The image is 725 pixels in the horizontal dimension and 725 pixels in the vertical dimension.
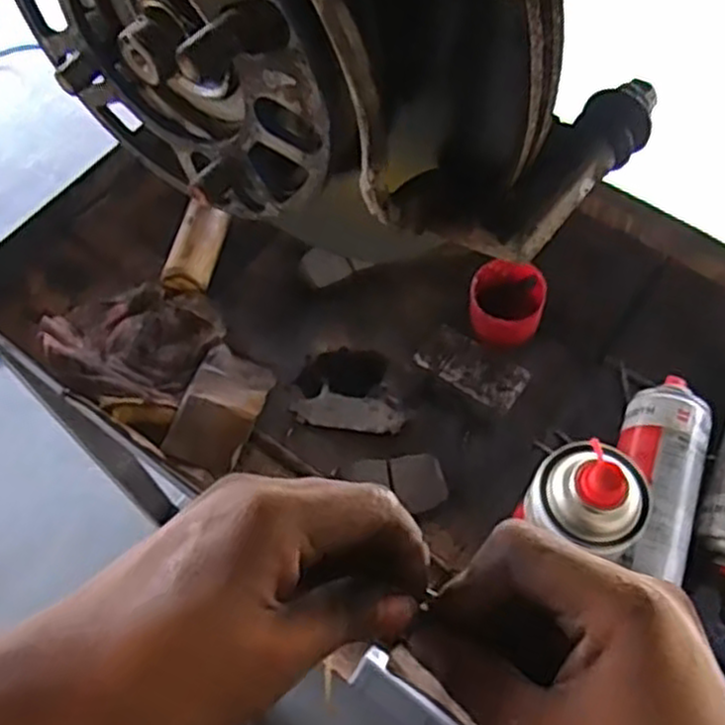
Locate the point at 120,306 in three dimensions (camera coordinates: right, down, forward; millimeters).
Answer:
(-227, -52, 719)

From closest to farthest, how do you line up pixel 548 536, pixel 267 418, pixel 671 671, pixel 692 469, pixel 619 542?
pixel 671 671
pixel 548 536
pixel 619 542
pixel 692 469
pixel 267 418

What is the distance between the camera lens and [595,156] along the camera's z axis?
0.912ft

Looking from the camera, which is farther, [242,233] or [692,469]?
[242,233]

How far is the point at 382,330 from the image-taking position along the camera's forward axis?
70.9 centimetres

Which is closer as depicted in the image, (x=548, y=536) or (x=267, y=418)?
(x=548, y=536)

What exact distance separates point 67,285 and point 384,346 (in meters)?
0.327

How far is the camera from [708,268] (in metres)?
0.696

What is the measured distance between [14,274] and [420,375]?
1.312 ft

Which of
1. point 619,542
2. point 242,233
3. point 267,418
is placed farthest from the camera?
point 242,233

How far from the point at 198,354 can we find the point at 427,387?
209 millimetres

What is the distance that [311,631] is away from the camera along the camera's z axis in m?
0.257

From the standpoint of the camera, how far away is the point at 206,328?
0.704 m

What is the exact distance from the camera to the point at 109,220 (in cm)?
77.2

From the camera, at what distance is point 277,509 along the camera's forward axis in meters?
0.250

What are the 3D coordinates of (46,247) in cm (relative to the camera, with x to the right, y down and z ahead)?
(-30.8, -11.2, 74.7)

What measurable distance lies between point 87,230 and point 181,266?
125 millimetres

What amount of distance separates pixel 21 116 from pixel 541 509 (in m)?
1.726

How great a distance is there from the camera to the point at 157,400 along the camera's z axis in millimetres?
658

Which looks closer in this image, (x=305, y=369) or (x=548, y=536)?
(x=548, y=536)

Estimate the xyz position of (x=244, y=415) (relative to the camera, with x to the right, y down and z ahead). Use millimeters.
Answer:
(-102, 45, 658)

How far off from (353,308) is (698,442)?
1.038 ft

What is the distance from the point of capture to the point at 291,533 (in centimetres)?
25.0
